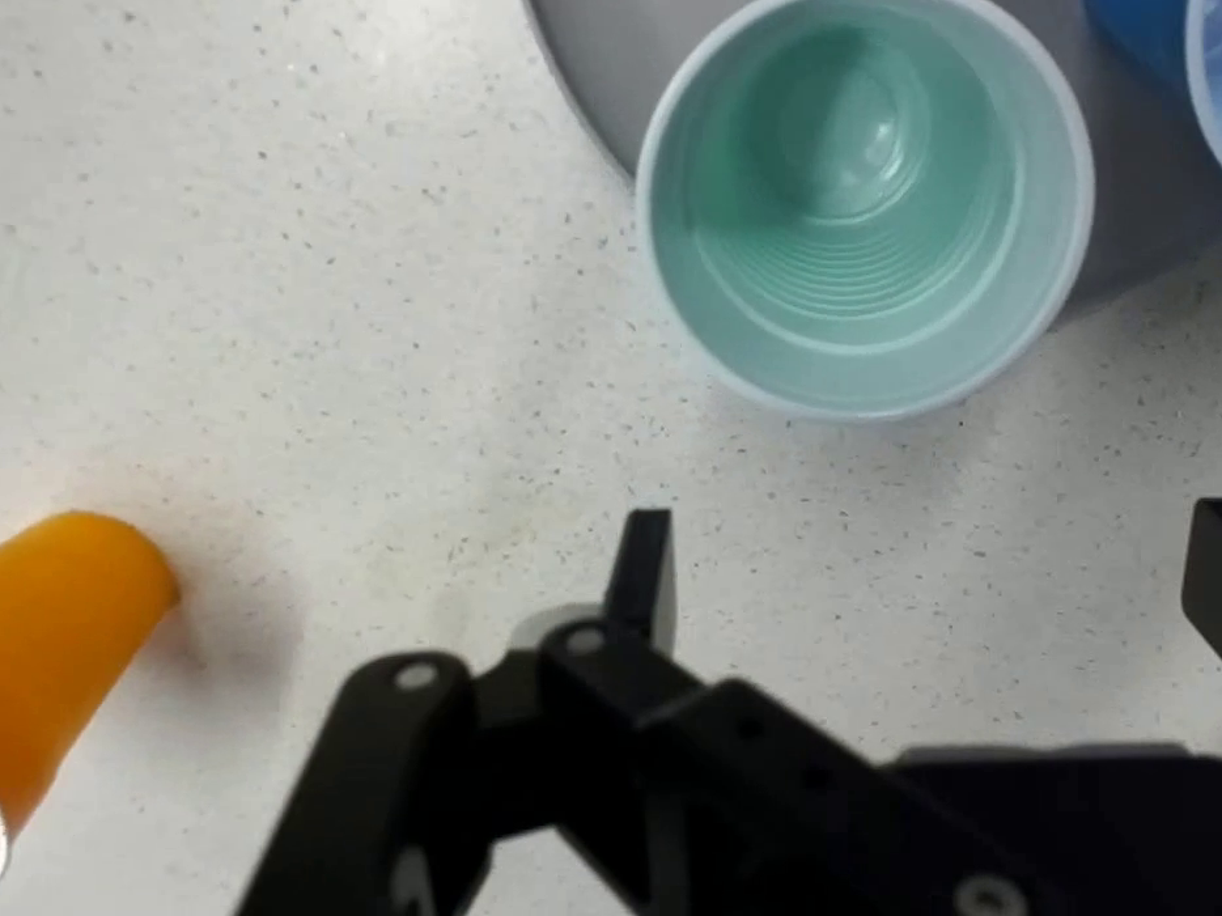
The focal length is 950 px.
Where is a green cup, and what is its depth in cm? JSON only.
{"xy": [868, 155], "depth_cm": 30.3}
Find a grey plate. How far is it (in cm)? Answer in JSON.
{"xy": [623, 24], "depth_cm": 28.5}
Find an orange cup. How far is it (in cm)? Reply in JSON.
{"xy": [30, 626], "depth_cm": 31.0}
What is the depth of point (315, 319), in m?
0.333
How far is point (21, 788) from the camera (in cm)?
28.1
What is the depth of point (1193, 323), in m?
0.332
